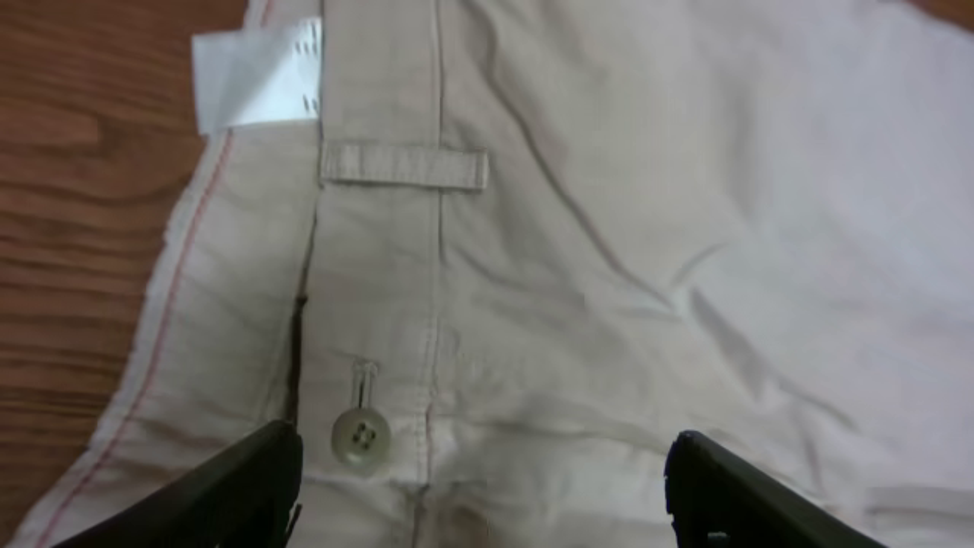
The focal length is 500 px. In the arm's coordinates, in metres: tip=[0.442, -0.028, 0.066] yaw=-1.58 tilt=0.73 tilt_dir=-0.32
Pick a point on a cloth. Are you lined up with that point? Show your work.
Cloth: pixel (697, 268)
Spot straight below the gripper: (423, 424)
Gap right in the image ≈ 0.118 m
Gap up in the image ≈ 0.065 m
Image right, in the arm's axes = (cos(yaw), sin(yaw)) = (cos(-1.58), sin(-1.58)) = (-0.009, -1.000)
Image up, in the arm's axes = (-sin(yaw), cos(yaw)) = (1.000, -0.009)
Move = gap right * image right + gap up * image up = 0.118 * (-0.009, -1.000) + 0.065 * (1.000, -0.009) = (0.064, -0.119) m
Goal = tip + move = (0.442, -0.028) + (0.064, -0.119) = (0.506, -0.147) m
Distance to move = sqrt(0.064^2 + (-0.119)^2) = 0.135 m
Lined up (within 0.02 m)? 0.135 >= 0.02, so no
